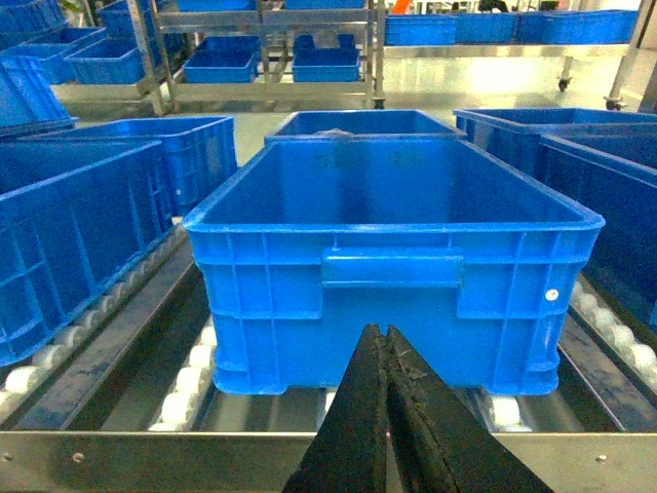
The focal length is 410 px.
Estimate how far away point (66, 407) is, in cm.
35.2
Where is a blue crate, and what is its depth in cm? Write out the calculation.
Pixel: (423, 236)
Endpoints: (198, 266), (583, 266)
Apparent size = 583 - 198 = 385 px
True size ≈ 29.8 cm
Distance from the camera = focal length × true size / apparent size = 410 × 29.8 / 385 = 31.7 cm
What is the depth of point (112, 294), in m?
0.570
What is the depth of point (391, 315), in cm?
33.1
